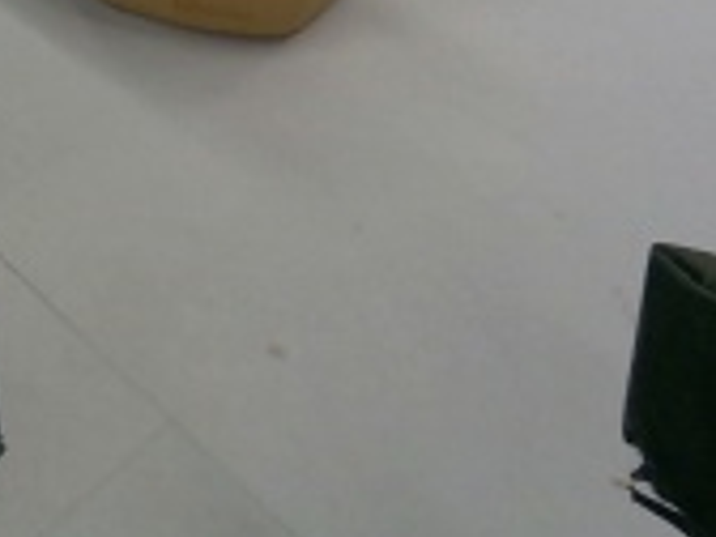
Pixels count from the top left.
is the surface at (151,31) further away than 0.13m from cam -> yes
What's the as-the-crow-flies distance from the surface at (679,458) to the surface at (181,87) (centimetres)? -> 15.7cm
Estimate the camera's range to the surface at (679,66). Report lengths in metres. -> 0.250m
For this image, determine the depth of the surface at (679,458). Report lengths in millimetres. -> 96mm
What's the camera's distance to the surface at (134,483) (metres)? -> 0.163m
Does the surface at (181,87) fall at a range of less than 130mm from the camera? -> no
